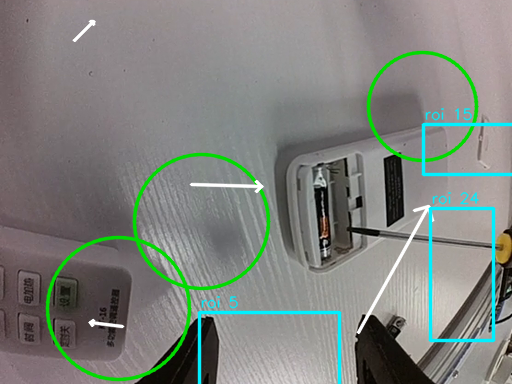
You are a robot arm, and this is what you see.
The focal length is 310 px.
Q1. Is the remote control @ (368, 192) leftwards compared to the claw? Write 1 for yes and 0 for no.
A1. 0

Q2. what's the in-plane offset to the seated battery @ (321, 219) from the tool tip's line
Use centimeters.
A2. right: 1.5 cm; up: 1.3 cm

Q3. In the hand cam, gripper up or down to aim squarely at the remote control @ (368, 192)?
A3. up

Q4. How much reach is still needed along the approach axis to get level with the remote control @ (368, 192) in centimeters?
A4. 6.7 cm

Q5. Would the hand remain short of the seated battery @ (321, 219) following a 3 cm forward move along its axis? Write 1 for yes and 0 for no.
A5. 1

